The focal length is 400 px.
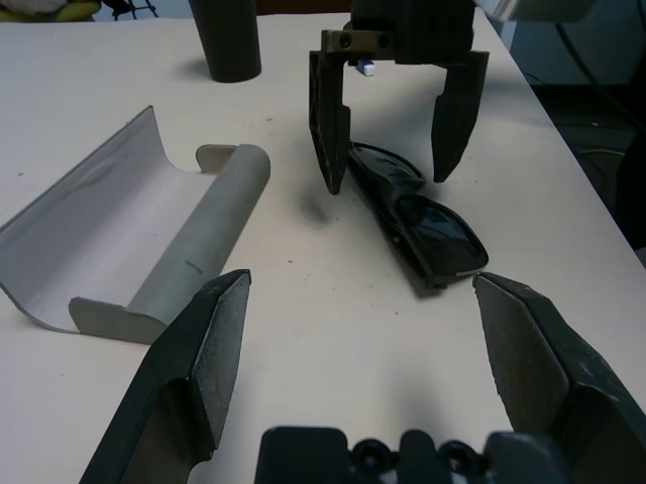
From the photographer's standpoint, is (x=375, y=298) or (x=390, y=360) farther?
(x=375, y=298)

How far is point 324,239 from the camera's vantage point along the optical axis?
23.1 cm

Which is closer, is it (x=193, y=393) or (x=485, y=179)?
(x=193, y=393)

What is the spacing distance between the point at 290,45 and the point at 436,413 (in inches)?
20.10

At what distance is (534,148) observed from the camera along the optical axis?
0.292m

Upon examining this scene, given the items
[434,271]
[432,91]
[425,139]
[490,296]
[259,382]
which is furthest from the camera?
[432,91]

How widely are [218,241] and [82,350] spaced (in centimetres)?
8.3

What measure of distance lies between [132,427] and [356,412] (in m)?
0.106

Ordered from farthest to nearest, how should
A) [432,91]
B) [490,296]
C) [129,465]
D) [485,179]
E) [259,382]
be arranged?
[432,91] > [485,179] > [259,382] > [490,296] > [129,465]

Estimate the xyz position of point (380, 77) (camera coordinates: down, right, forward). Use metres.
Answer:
(-0.178, 0.058, 0.421)

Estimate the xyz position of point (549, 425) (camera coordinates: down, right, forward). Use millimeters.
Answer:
(35, 44, 77)

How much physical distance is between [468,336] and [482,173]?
0.451 ft

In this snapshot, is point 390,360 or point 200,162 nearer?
point 390,360

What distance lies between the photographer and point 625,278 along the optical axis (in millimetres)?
194

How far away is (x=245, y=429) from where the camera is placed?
0.152m

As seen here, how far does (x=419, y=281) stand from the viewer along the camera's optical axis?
203 mm

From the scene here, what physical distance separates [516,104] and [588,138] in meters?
1.675

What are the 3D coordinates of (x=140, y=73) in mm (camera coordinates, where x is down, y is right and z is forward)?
(-212, -230, 485)

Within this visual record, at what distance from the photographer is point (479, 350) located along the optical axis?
170mm

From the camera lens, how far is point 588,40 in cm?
179.1

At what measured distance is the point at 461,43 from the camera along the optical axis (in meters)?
0.185

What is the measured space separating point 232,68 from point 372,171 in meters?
0.261

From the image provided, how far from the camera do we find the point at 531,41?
5.965ft
